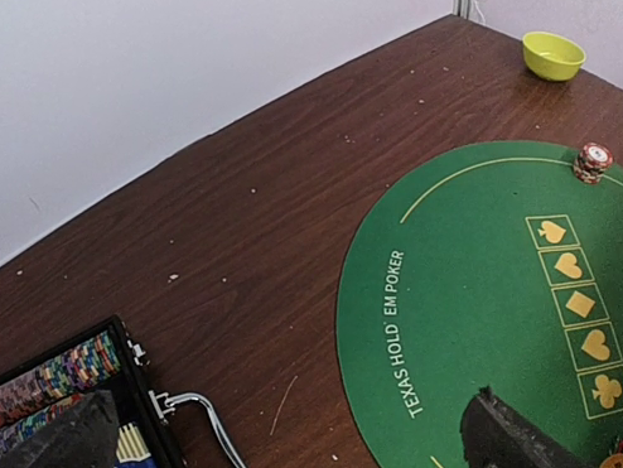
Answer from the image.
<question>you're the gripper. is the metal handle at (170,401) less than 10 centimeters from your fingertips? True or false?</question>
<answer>False.</answer>
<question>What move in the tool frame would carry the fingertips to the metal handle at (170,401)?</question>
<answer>9.6 centimeters left, 18.9 centimeters down, 15.0 centimeters forward.</answer>
